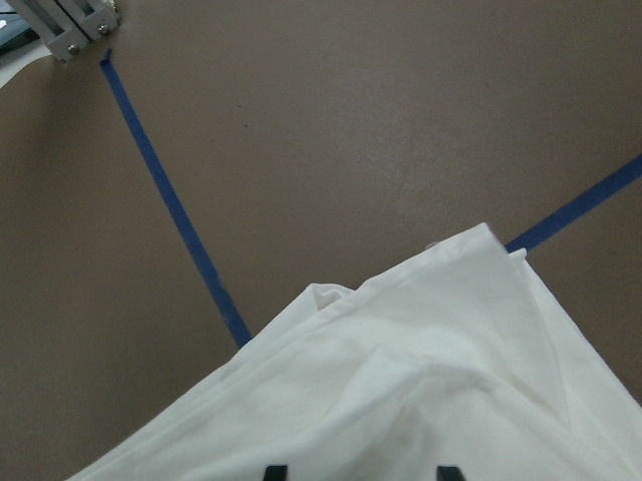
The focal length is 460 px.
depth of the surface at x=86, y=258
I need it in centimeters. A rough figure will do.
33 centimeters.
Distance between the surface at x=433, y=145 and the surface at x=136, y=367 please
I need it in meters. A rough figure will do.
0.23 meters.
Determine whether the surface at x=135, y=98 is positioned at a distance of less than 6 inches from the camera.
No.
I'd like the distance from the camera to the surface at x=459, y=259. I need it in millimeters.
255 millimeters.
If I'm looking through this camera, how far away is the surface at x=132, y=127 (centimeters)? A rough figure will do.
37 centimeters.
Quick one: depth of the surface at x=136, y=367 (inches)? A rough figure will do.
11 inches.
